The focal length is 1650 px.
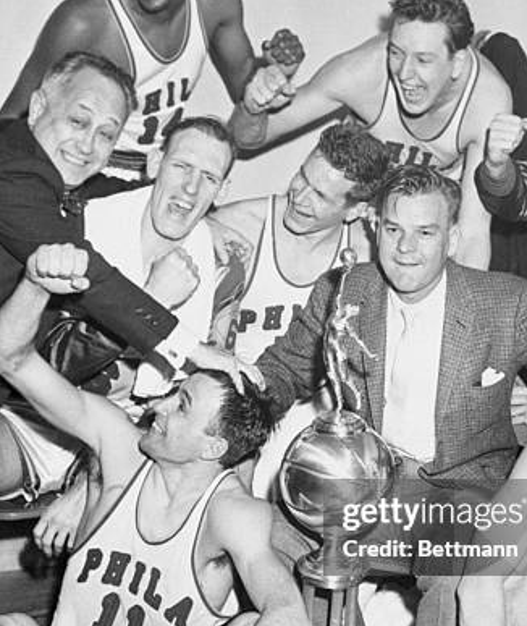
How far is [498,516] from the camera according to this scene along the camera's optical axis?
11.1ft

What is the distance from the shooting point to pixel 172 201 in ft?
13.4

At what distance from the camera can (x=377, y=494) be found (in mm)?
3263

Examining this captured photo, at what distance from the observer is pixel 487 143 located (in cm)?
425

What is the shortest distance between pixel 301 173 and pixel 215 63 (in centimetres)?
91

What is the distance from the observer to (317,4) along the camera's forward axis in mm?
5224

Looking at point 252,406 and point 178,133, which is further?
point 178,133

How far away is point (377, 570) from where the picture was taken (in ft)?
12.0

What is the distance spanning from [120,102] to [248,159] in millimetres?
1486

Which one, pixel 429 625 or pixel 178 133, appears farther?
pixel 178 133

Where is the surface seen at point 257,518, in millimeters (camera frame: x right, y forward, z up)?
(-12, 3317, -414)

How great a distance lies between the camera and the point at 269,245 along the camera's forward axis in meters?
4.26

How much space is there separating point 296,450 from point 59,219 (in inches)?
29.4

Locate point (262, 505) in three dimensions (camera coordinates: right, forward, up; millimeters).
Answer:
(-2, 3358, -393)

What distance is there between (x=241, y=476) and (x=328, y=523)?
649 millimetres

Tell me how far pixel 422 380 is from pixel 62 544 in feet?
2.95

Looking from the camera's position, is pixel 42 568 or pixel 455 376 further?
pixel 42 568

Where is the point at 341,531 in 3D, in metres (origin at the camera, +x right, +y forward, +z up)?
(0.16, 3.26, -0.43)

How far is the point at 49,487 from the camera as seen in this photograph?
161 inches

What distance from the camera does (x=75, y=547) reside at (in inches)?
138

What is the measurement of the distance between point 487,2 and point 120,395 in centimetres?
207
